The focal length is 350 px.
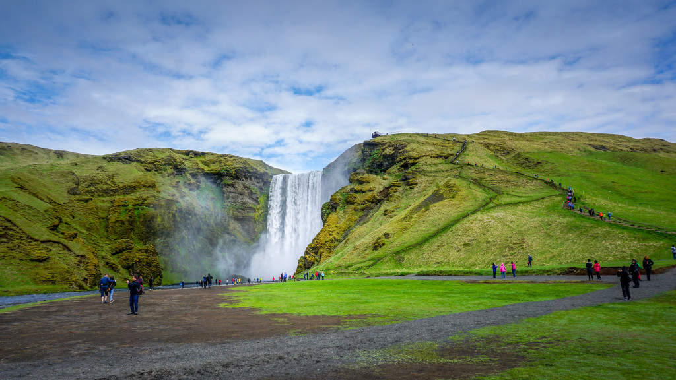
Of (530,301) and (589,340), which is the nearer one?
(589,340)

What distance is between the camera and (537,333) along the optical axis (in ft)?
38.2

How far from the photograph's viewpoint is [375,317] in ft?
55.0

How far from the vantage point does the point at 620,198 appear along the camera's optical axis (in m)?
67.0

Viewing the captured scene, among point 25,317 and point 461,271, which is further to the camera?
point 461,271

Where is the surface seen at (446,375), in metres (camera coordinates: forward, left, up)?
(7.83, -2.42, -4.12)

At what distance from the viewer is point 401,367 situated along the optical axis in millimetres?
8633

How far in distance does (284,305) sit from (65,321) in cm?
1199

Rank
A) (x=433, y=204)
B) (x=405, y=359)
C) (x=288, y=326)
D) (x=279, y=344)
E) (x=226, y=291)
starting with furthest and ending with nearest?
(x=433, y=204), (x=226, y=291), (x=288, y=326), (x=279, y=344), (x=405, y=359)

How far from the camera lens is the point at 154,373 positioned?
348 inches

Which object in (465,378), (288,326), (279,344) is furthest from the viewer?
(288,326)

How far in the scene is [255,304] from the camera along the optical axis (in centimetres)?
2525

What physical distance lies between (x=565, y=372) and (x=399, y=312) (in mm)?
11055

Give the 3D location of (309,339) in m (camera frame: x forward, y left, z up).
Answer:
(12.37, 0.99, -5.26)

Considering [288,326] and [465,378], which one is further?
[288,326]

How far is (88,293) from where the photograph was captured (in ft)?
166

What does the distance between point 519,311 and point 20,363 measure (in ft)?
62.1

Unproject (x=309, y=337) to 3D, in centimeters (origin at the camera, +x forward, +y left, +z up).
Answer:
(1273, 101, -534)

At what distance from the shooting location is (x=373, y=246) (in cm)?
6681

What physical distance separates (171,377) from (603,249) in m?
47.2

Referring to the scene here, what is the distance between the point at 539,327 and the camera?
41.3ft

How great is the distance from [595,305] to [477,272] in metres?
27.0

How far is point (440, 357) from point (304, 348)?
414 cm
